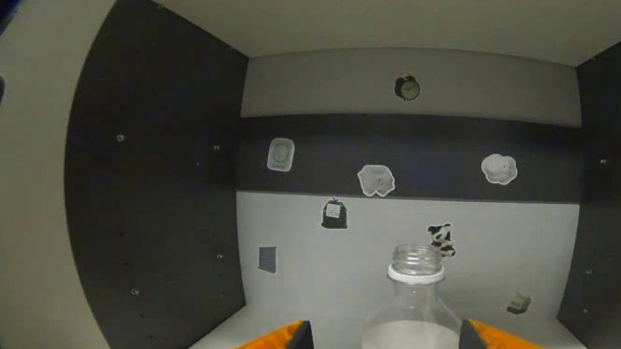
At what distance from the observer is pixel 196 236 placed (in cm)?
34.8

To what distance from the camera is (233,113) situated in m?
0.425

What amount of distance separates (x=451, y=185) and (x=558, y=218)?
0.508 ft

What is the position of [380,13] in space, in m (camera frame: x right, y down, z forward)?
(0.063, -0.205, 0.280)

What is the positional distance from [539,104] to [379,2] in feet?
0.810

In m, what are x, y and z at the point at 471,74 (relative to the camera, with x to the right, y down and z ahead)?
(0.196, -0.151, 0.321)

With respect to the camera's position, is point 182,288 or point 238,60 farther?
point 238,60

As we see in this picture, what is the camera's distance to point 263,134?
1.398ft

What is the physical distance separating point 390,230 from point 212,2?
37.7 cm

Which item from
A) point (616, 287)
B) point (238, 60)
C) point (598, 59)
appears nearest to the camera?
point (616, 287)

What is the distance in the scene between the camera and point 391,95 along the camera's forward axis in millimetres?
361

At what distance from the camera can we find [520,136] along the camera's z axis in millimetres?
299

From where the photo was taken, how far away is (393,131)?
35.9cm

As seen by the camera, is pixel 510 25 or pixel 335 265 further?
pixel 335 265

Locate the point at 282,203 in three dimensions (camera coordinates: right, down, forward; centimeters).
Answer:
(-4.0, 4.5, 41.2)

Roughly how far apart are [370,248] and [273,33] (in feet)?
1.130

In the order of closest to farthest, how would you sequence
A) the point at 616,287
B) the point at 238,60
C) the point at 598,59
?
1. the point at 616,287
2. the point at 598,59
3. the point at 238,60

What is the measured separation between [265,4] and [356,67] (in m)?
0.161

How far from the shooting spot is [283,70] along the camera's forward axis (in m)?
0.418

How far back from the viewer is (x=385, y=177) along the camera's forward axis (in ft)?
1.186

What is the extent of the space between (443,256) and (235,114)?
366 mm

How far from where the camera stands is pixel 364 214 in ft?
1.208
